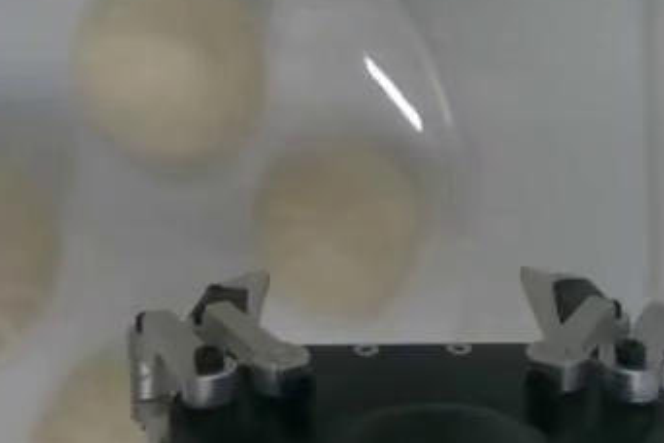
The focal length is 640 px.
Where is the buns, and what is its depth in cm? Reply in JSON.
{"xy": [332, 224], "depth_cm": 30.9}
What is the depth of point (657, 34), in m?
0.444
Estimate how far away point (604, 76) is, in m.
0.417
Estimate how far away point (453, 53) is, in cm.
36.0
